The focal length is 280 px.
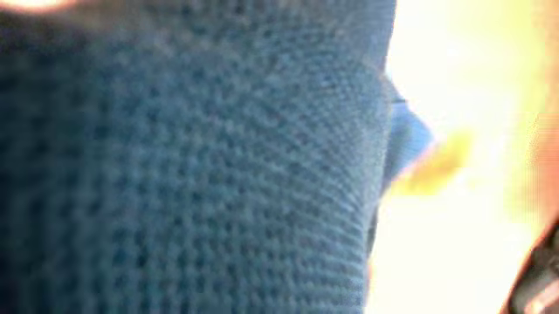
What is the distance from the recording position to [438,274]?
358 mm

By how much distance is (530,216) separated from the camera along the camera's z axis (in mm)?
444

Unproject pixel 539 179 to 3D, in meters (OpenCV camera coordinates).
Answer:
(0.384, 0.032, 0.415)

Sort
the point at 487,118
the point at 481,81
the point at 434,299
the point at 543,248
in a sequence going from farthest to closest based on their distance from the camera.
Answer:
the point at 543,248, the point at 434,299, the point at 487,118, the point at 481,81

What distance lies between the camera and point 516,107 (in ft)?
1.06

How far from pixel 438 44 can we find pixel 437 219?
189 mm

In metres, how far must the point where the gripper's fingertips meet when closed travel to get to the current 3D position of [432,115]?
0.23

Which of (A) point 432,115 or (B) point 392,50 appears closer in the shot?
(B) point 392,50

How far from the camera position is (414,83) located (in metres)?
0.23

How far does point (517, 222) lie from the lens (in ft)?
1.40

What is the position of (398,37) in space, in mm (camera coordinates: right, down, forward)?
(90, -91, 213)

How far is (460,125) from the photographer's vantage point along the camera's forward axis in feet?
0.93

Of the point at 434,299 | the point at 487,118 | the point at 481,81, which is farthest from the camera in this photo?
the point at 434,299

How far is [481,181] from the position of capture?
33.8 cm

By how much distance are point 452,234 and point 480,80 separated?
18.3 cm

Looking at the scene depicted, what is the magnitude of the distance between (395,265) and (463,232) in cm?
12.1

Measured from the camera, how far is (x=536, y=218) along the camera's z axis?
457 mm

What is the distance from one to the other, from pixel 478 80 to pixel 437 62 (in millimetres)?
70

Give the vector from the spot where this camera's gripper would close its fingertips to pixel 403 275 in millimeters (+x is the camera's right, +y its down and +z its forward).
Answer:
(142, 100, 225)

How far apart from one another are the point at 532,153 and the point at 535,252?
0.819ft

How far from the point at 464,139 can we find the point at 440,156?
37mm

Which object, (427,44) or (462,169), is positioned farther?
(462,169)

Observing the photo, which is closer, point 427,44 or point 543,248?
point 427,44

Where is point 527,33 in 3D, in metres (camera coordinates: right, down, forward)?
(0.255, -0.128, 0.289)

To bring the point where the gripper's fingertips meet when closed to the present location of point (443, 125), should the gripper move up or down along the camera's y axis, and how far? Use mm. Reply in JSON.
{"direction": "up", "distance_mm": 65}

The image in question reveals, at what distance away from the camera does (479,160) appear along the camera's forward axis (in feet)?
1.05
